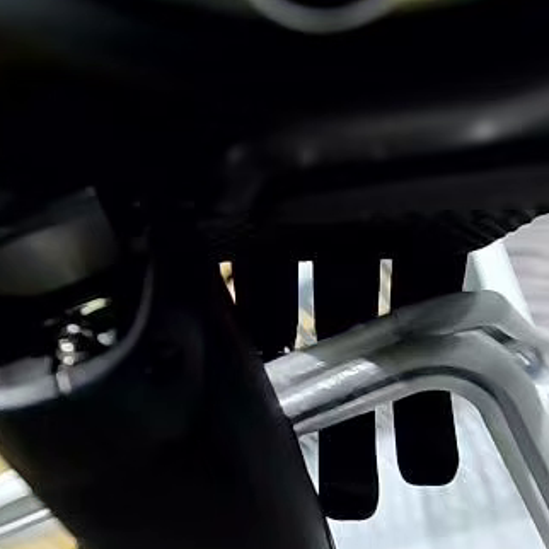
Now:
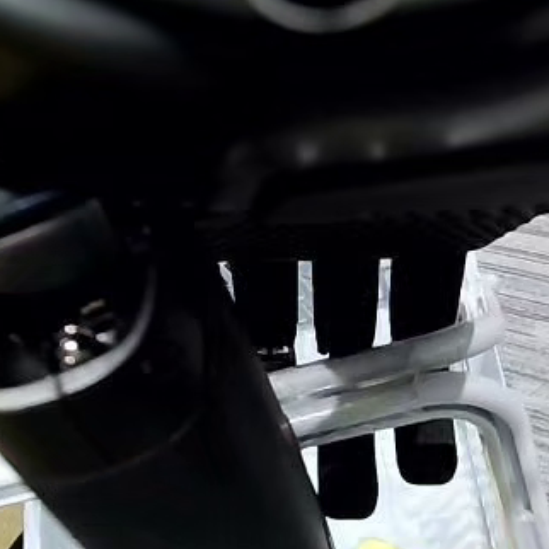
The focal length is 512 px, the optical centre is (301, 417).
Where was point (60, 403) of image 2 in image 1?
on the gripper
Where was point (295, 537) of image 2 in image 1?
on the gripper
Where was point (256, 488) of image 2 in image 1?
on the gripper
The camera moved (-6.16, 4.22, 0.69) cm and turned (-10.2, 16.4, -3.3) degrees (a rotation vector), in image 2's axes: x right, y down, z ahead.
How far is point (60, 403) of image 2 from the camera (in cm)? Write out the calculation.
Match in image 1: it moves with the camera, so can't triangulate
Depth ≈ 5.0 cm
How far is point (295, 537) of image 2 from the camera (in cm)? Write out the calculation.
Match in image 1: it moves with the camera, so can't triangulate
Depth ≈ 7.5 cm
